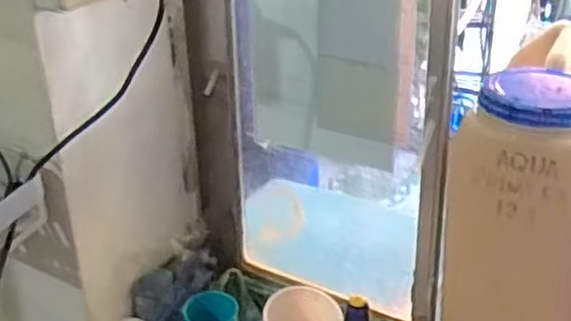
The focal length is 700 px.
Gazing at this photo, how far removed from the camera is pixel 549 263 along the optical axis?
77.8cm

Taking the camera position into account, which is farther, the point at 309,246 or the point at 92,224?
the point at 309,246

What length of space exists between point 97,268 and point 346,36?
43.7cm

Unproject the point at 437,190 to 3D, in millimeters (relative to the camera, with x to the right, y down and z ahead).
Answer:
(178, 34, 839)

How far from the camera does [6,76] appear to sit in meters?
0.784

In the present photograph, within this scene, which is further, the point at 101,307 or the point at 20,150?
the point at 101,307

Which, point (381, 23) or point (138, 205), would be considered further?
point (138, 205)

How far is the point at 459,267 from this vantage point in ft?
2.785

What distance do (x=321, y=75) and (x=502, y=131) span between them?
0.829ft

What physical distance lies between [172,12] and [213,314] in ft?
1.321

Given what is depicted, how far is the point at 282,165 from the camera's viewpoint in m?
0.965

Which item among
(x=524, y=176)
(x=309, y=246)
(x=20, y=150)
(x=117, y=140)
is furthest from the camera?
(x=309, y=246)

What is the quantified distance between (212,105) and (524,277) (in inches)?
17.79

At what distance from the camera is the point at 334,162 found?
0.923 m

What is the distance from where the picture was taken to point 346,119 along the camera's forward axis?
2.911 feet

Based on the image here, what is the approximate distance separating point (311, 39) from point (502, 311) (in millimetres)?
395

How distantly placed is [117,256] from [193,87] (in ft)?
0.823

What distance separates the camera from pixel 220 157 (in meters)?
1.009

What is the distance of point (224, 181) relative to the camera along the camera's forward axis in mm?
1024

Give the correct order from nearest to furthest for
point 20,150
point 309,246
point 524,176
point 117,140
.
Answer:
point 524,176
point 20,150
point 117,140
point 309,246

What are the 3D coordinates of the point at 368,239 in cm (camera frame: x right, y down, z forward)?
(10.9, 10.4, 94.7)

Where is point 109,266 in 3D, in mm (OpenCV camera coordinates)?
(-234, 140, 929)

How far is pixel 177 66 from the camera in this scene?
94.2 cm
